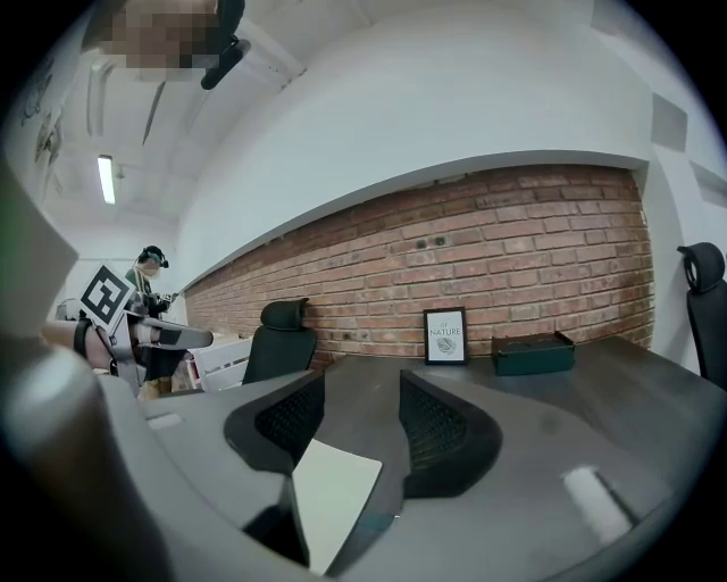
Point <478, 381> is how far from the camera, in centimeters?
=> 40.0 centimeters
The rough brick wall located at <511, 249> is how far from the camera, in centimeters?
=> 48.1 centimeters
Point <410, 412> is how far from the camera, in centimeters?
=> 8.0 centimeters
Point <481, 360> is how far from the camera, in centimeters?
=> 50.6 centimeters
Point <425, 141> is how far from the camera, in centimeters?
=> 45.9 centimeters
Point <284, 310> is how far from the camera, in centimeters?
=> 79.7 centimeters
